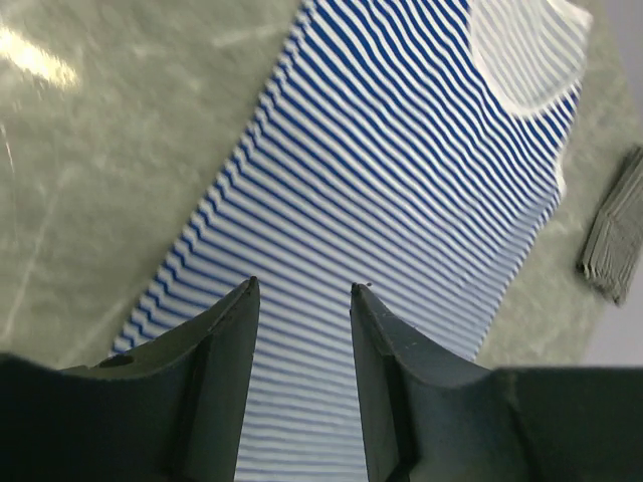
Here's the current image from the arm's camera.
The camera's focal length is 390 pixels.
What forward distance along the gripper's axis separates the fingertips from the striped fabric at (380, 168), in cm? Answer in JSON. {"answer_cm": 17.0}
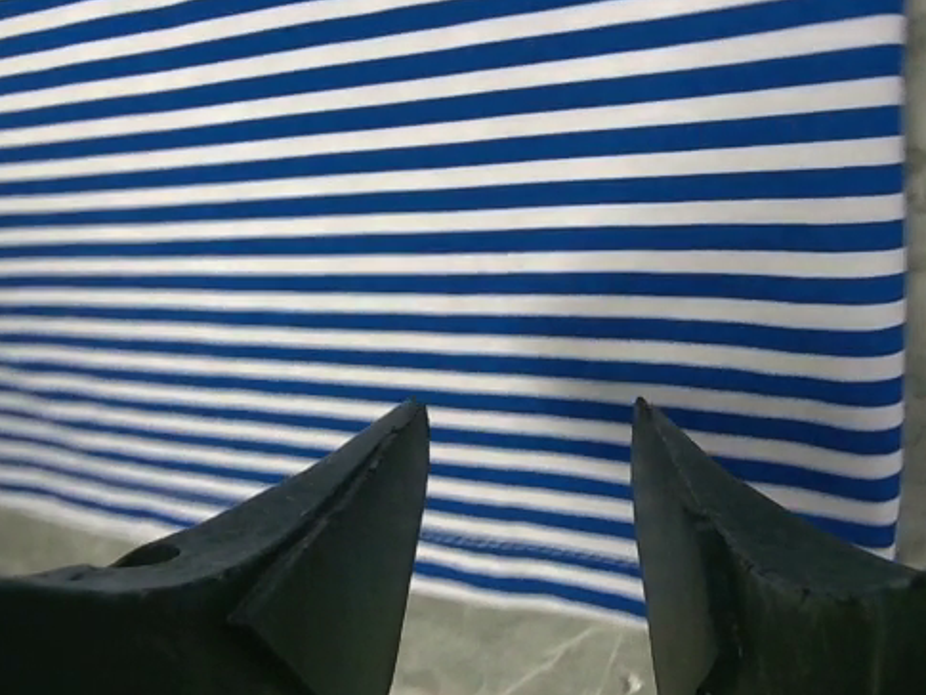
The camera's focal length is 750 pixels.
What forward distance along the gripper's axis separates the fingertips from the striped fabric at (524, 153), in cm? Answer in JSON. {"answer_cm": 5.1}
